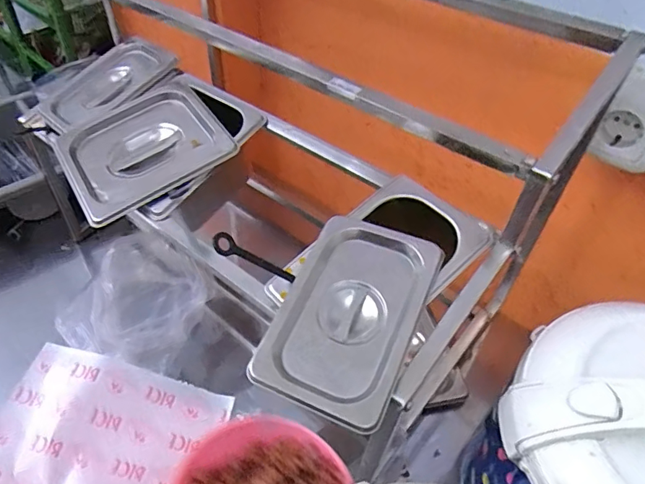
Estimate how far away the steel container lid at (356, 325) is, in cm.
40.6
